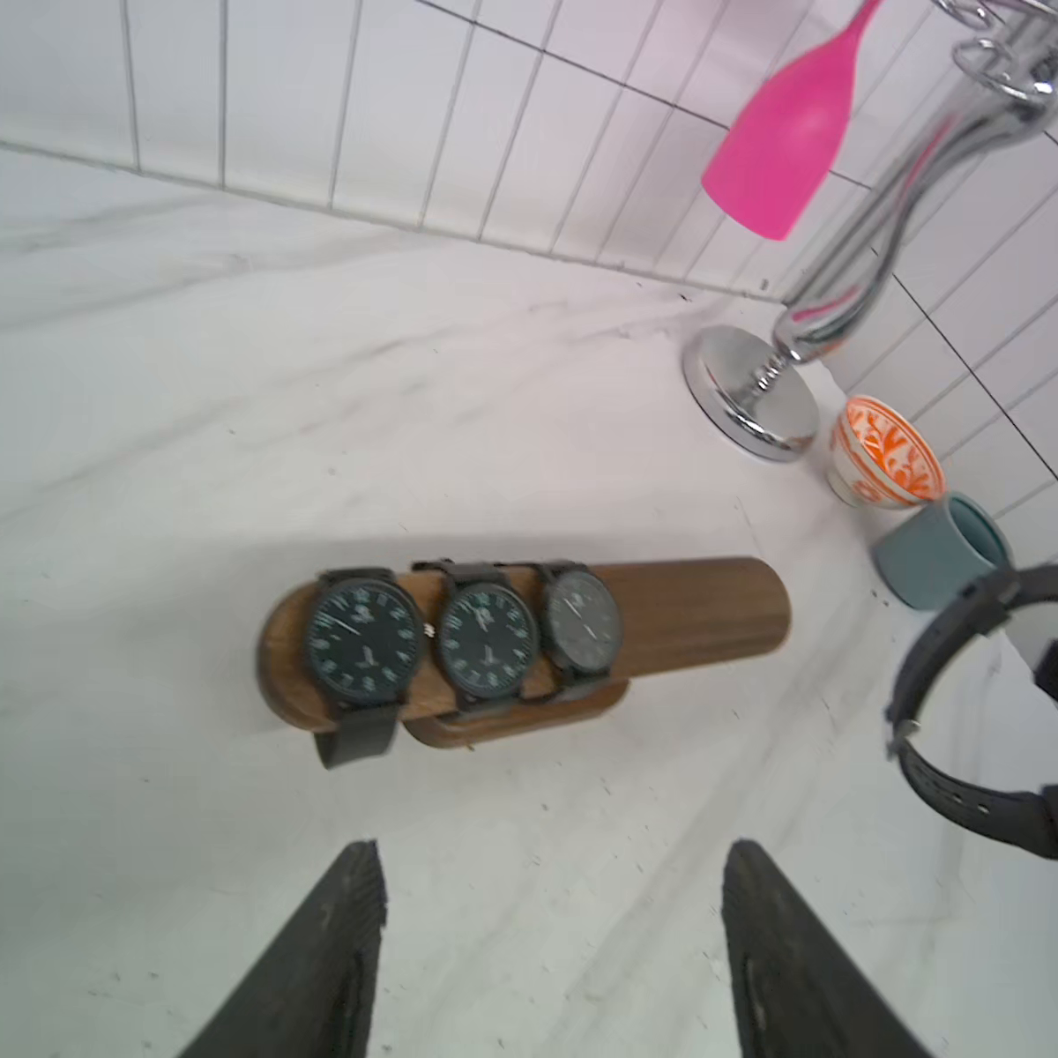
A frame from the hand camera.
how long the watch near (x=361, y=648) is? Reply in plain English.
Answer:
In the real world, the longest dimension of the watch near (x=361, y=648) is about 5.9 cm.
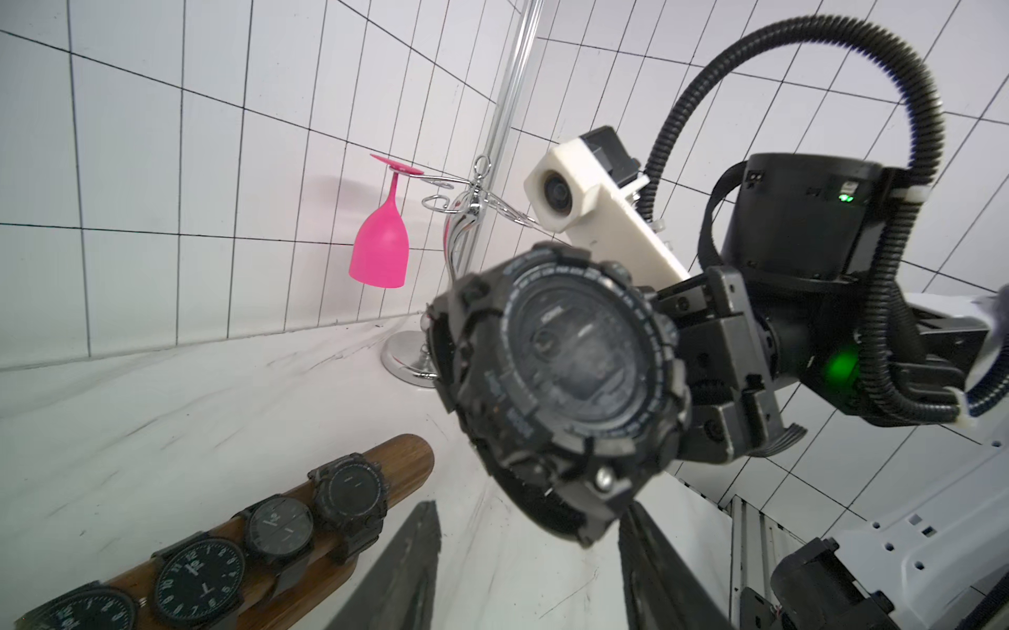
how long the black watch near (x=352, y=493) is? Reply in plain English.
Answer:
In the real world, the longest dimension of the black watch near (x=352, y=493) is about 6.7 cm.
